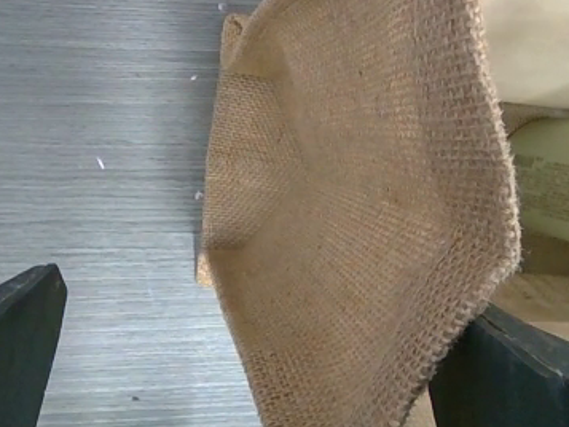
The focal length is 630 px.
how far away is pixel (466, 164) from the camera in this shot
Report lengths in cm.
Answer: 11.9
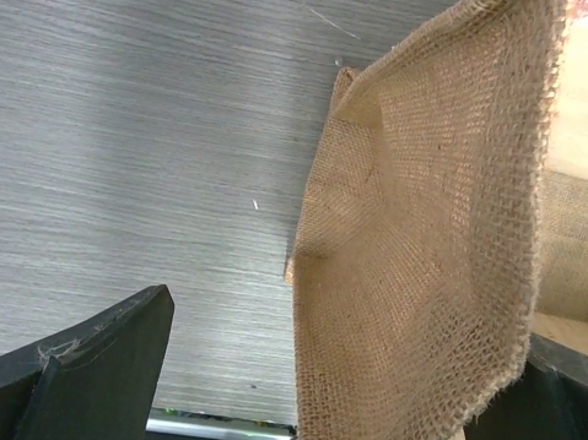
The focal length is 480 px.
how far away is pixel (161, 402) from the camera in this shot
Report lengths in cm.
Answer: 36.2
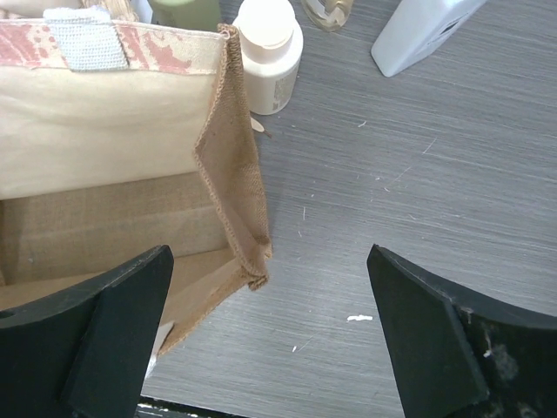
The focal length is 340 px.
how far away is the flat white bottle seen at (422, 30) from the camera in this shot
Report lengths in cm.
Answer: 32.8
